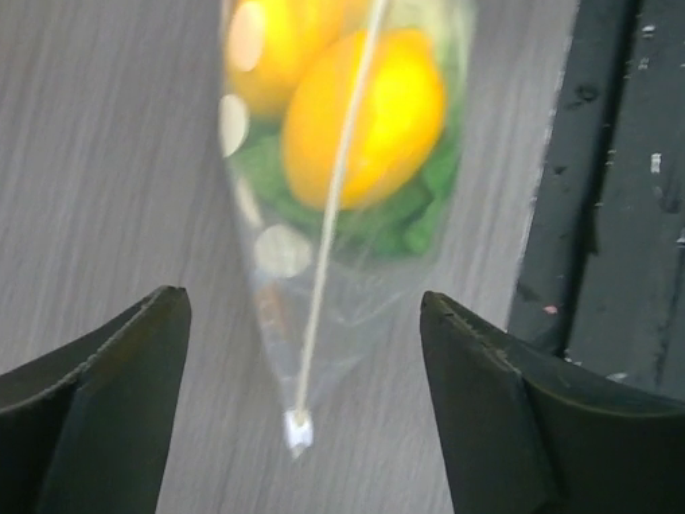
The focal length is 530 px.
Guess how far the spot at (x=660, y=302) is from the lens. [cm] Looks like 36.0 cm.
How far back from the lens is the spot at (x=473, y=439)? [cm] Approximately 10.7 cm.
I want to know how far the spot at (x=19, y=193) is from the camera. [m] The spot at (x=19, y=193) sits about 0.382 m away.
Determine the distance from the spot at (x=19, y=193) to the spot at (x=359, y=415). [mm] That's roughly 299 mm.
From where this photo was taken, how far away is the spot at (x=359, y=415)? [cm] About 36.6 cm from the camera.
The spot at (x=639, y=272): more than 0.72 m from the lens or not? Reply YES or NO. NO
